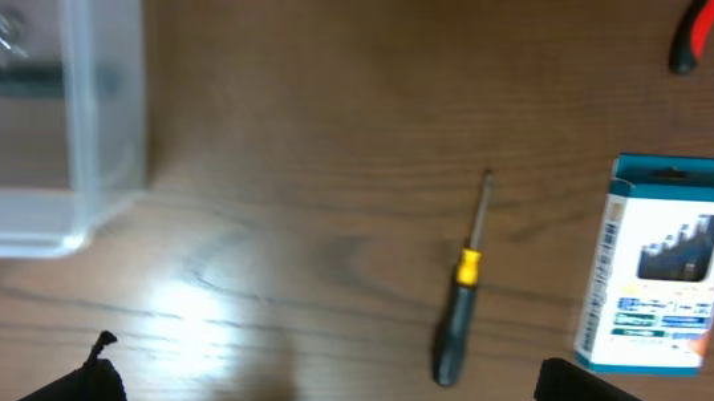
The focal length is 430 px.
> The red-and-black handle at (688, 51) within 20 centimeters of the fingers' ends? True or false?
False.
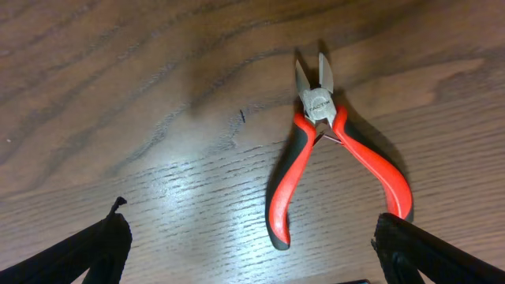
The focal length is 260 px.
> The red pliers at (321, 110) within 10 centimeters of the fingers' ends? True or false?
True.
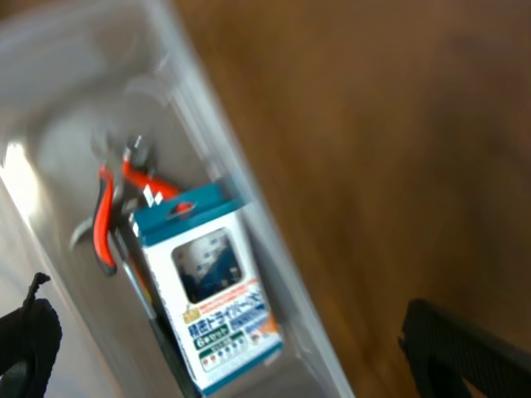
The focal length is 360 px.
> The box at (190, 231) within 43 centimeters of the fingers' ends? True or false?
True.
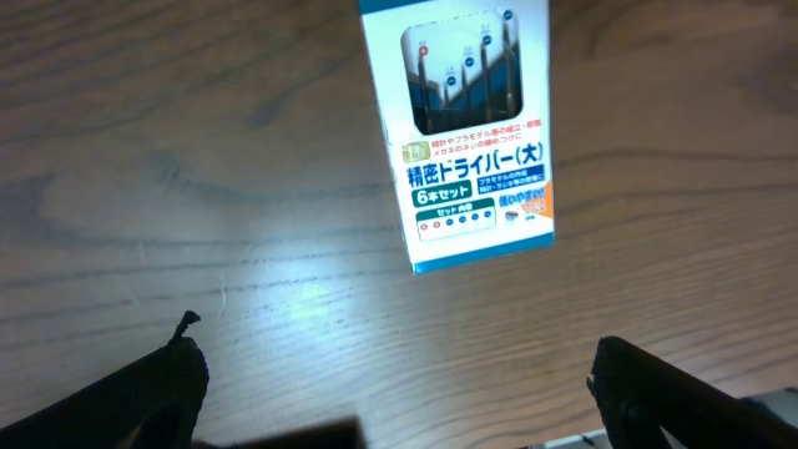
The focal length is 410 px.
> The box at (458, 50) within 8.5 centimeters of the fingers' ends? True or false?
False.
